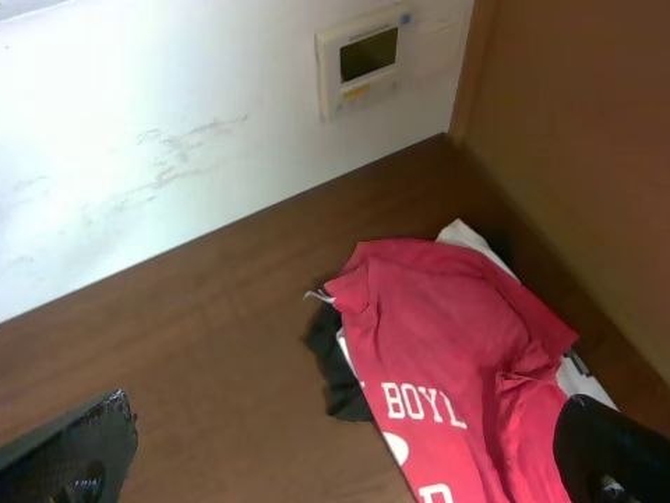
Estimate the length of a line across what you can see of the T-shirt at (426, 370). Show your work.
Real size: about 23.7 cm
Endpoints: (356, 370), (554, 370)
Apparent size = 554 - 356 = 198 px
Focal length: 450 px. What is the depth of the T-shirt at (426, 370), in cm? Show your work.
Distance = focal length * real size / apparent size = 450 * 23.7 / 198 = 53.9 cm
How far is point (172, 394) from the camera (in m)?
0.57
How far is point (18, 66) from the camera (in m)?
0.38
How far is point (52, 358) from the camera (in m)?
0.59
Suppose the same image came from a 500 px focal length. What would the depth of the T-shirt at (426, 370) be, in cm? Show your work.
Distance = focal length * real size / apparent size = 500 * 23.7 / 198 = 59.8 cm
